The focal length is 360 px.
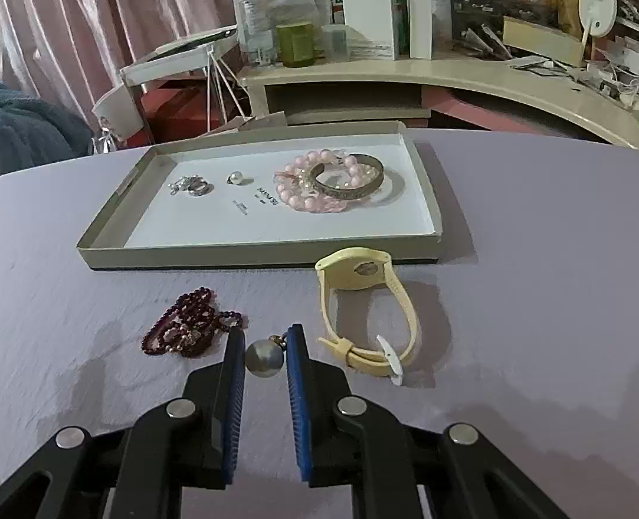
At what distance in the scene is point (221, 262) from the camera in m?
0.261

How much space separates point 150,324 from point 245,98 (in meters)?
0.597

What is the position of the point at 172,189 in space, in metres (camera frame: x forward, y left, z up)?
(0.362, 0.156, 0.075)

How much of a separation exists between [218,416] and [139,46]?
1.160m

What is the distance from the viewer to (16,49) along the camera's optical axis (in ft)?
2.634

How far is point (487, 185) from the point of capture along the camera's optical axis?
1.050 ft

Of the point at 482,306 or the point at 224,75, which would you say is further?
the point at 224,75

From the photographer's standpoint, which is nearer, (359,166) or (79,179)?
(359,166)

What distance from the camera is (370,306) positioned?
0.235 meters

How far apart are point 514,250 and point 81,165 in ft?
1.855

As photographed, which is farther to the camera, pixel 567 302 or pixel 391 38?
pixel 391 38

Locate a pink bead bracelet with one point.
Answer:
(305, 182)

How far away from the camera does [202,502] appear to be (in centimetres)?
14.9

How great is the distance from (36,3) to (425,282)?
4.451 ft

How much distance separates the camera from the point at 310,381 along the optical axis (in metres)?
0.086

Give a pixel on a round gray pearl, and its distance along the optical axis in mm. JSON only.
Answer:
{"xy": [262, 357], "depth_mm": 117}

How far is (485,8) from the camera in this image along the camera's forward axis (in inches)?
28.32

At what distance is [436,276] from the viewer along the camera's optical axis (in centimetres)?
24.7

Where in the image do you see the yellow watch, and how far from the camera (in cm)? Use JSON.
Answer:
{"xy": [364, 306], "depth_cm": 23.5}

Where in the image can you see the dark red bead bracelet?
(187,324)

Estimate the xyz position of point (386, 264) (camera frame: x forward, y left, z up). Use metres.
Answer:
(0.217, -0.040, -0.003)

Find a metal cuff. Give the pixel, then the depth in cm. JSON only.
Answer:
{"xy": [350, 176], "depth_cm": 32.7}
